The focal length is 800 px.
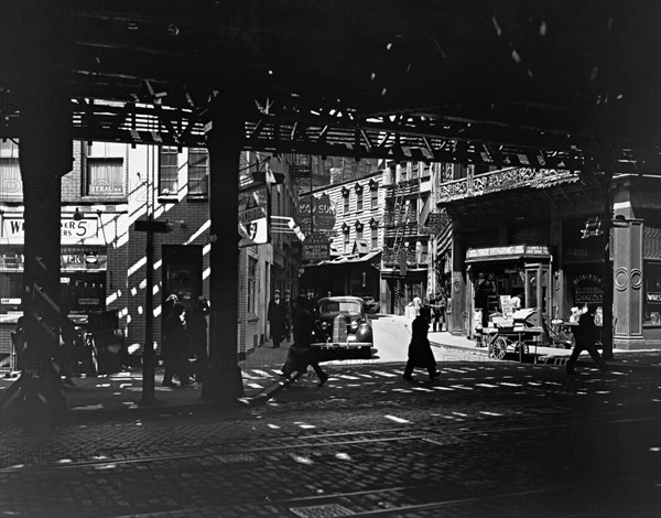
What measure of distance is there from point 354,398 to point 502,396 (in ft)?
9.53

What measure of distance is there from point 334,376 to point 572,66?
984 cm

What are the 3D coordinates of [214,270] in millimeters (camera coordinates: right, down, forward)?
(-2040, 203, 14125)

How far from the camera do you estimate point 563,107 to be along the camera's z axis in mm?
14664

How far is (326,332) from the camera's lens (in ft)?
91.1

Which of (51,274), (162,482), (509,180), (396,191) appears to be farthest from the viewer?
(396,191)

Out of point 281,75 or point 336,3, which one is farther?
point 281,75

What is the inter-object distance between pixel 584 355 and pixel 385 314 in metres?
42.8

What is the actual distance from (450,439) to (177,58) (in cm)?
701

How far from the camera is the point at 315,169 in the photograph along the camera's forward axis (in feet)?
240

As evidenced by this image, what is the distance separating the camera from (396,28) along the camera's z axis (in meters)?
10.6

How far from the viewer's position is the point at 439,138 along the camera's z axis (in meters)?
17.0

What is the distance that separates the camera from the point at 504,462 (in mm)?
9070

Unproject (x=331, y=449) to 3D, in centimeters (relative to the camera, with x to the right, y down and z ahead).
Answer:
(1, 233, 986)

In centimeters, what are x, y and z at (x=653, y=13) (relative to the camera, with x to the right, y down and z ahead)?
(402, -305, 1002)

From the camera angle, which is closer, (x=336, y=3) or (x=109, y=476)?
(x=109, y=476)

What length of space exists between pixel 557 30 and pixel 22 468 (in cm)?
845

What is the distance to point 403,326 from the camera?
47062 mm

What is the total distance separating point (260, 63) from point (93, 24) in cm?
260

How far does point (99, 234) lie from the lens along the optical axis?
69.7 ft

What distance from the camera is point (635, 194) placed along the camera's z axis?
93.1 feet

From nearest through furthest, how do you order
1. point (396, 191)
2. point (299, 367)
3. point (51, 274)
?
point (51, 274) → point (299, 367) → point (396, 191)

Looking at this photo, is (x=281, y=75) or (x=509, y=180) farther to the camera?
(x=509, y=180)
